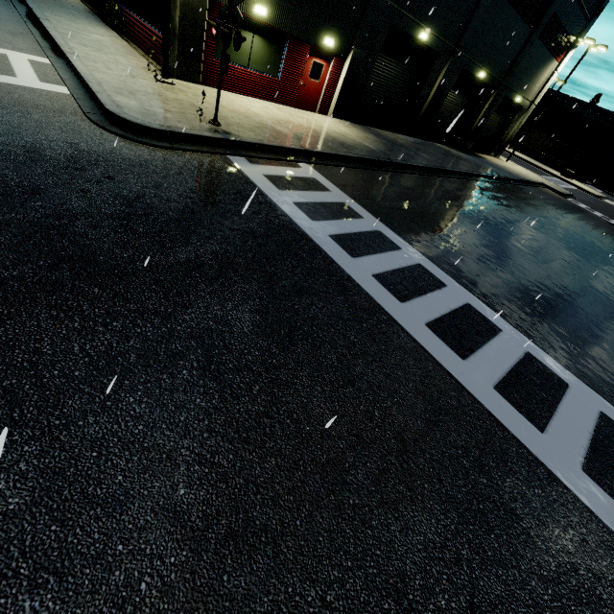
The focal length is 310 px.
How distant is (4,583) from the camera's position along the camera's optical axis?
73.9 inches

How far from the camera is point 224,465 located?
2.75 m

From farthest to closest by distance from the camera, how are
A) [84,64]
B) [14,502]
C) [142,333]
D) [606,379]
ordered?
1. [84,64]
2. [606,379]
3. [142,333]
4. [14,502]

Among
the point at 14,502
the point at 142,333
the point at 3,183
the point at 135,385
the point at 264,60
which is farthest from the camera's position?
the point at 264,60

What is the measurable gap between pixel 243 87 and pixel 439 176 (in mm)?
10095

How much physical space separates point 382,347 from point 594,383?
4.70 meters

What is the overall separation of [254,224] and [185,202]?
1314 millimetres

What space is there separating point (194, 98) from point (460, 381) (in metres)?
11.4

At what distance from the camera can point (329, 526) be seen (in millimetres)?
2682

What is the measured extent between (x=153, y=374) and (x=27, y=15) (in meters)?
16.6

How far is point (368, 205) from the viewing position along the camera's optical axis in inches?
353

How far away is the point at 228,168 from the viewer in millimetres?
7562

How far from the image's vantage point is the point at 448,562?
2787 millimetres

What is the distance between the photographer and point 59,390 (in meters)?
2.74

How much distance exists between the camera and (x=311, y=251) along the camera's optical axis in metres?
5.97

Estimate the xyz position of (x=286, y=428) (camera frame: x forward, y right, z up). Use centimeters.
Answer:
(320, -21, -126)

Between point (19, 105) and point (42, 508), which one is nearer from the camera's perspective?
point (42, 508)

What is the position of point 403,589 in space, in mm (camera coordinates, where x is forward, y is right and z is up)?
(2529, 794, -2328)

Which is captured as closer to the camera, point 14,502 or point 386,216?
point 14,502

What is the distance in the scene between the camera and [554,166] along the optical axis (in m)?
56.2

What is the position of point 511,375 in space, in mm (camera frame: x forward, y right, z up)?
(5215, 3479, -1165)

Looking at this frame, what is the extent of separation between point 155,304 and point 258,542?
277cm

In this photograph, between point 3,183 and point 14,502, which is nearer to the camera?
point 14,502
